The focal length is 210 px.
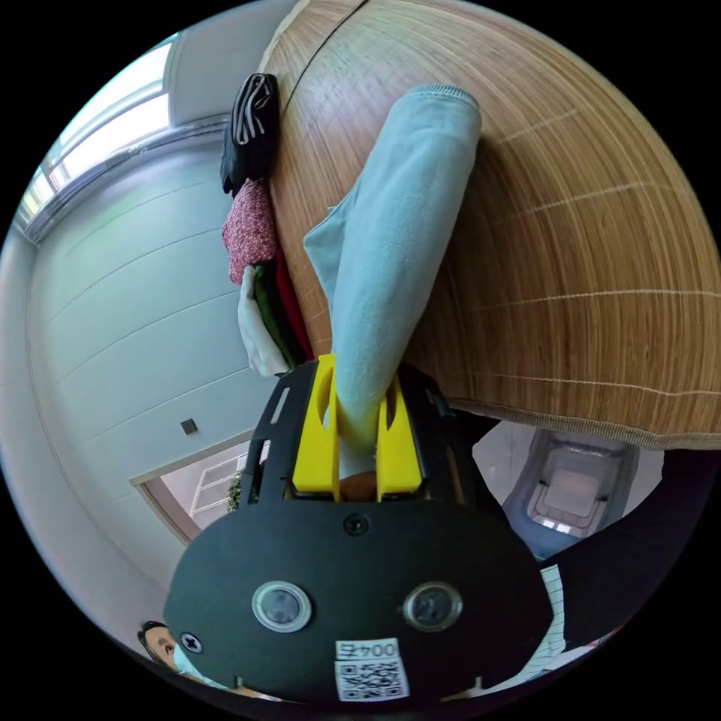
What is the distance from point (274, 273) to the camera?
1.977 ft

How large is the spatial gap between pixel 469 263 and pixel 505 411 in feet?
0.473

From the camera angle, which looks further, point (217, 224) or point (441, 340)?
point (217, 224)

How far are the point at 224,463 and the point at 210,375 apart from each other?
360.7 centimetres

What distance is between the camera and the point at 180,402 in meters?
1.085

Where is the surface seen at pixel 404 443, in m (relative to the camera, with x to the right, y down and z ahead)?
(0.016, 0.028, 0.071)

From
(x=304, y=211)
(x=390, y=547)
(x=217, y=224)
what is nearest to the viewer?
(x=390, y=547)

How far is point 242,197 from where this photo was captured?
1.650 ft

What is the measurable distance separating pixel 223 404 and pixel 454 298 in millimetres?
1507

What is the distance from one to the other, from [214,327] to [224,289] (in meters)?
0.267

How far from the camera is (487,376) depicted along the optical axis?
181mm

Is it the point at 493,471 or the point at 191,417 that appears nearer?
the point at 493,471

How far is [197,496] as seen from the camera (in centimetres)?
264.3

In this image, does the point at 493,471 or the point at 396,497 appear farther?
the point at 493,471

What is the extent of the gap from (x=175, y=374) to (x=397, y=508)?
5.282 feet

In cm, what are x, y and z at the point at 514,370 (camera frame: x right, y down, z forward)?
(13.6, 0.4, 15.5)

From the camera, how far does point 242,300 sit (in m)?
0.562

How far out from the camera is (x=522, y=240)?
11.1 cm

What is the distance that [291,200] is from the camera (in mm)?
411

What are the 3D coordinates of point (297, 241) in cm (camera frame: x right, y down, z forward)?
(-16.0, -31.5, 46.4)

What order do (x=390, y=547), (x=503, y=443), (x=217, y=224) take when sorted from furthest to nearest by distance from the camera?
(x=217, y=224) > (x=503, y=443) > (x=390, y=547)

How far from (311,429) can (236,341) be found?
1.457m

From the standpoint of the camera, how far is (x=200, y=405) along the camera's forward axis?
45.58 inches
